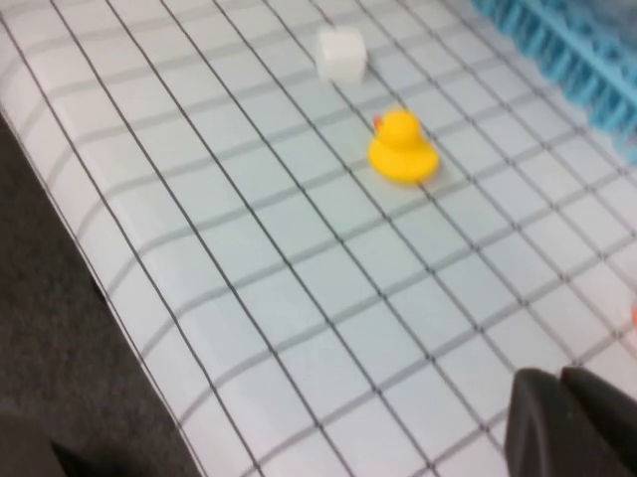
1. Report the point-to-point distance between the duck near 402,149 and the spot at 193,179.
Roughly 0.142 meters
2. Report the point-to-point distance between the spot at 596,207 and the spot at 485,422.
Roughly 0.200 meters
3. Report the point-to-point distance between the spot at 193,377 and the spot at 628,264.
Roughly 0.302 meters
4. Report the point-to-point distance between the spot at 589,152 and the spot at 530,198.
Roughly 0.081 meters
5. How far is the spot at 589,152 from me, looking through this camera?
Roughly 0.474 meters
